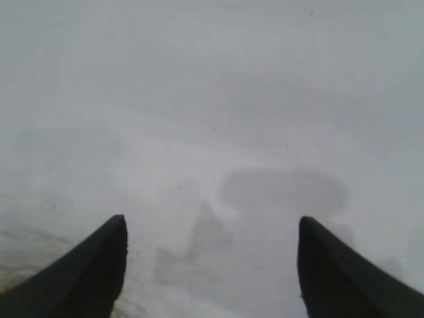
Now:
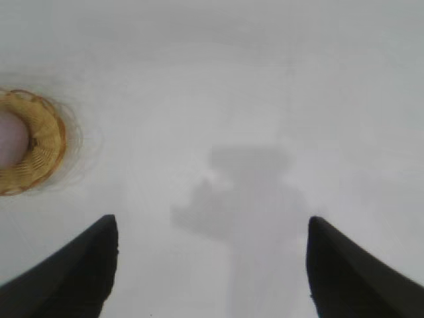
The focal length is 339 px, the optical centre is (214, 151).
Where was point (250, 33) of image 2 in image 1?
out of view
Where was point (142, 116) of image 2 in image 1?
out of view
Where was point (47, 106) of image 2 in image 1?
out of view
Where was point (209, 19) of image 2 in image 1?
[399, 253]
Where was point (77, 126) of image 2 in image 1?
out of view
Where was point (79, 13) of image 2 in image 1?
[187, 188]
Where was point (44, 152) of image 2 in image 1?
out of view
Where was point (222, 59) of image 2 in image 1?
out of view
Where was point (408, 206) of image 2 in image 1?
out of view
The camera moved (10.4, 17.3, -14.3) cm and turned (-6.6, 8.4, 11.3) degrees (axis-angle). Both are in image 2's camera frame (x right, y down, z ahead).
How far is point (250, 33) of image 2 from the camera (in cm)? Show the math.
Match in image 1: out of view, so can't triangulate
Depth ≈ 39.2 cm
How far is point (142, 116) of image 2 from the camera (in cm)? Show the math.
Match in image 1: out of view, so can't triangulate
Depth ≈ 39.5 cm
